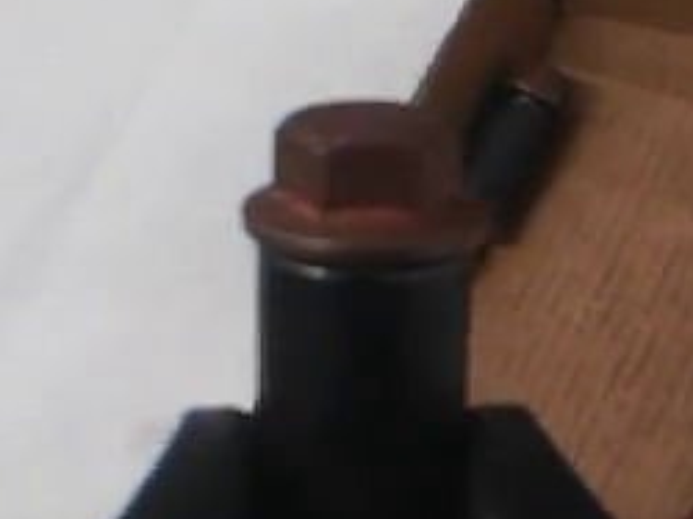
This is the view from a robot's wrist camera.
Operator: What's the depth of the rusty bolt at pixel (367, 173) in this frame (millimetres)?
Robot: 105mm
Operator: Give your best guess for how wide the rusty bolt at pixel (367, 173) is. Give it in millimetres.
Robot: 16mm
